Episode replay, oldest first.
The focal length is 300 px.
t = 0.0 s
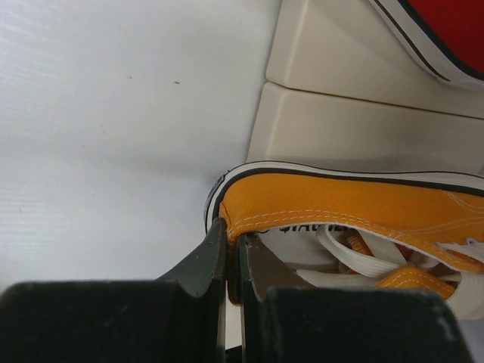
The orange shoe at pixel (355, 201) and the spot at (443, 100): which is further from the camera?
spot at (443, 100)
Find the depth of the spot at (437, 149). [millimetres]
244
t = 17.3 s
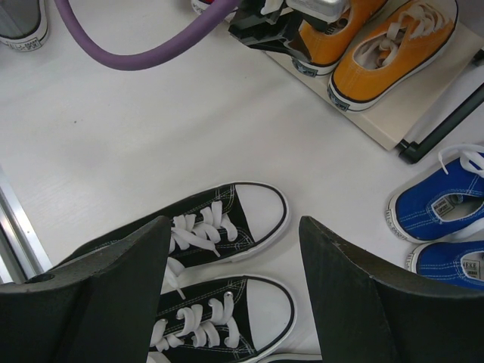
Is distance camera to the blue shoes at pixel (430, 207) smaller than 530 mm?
yes
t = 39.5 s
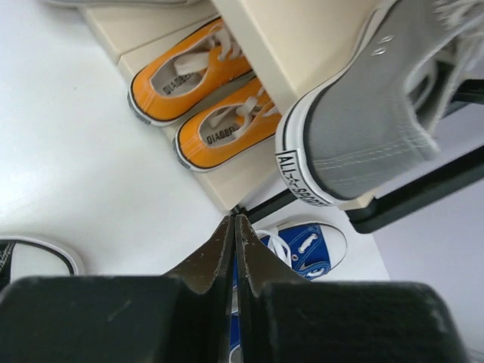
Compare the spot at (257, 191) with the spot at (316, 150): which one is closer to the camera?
spot at (316, 150)
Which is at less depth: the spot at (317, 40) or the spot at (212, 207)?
spot at (317, 40)
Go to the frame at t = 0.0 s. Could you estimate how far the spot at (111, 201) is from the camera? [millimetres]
184
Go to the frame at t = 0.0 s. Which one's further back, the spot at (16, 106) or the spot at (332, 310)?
spot at (16, 106)
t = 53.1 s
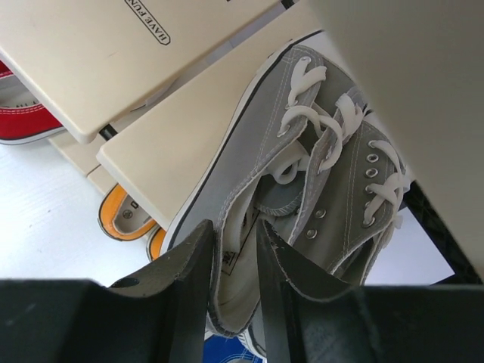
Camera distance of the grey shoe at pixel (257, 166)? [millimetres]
160
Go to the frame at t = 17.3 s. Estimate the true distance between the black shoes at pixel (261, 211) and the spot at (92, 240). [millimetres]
185
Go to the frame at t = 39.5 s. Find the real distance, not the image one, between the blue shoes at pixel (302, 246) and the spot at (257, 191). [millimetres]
98
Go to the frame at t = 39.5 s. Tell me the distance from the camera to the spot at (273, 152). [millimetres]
428
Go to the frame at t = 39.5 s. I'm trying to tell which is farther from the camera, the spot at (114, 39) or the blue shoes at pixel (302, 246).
blue shoes at pixel (302, 246)
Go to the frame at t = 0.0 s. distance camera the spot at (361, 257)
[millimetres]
135
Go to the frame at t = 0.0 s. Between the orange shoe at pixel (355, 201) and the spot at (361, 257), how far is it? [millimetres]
26
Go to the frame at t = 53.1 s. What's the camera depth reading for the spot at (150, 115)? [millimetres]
199
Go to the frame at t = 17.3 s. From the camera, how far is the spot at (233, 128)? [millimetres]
402
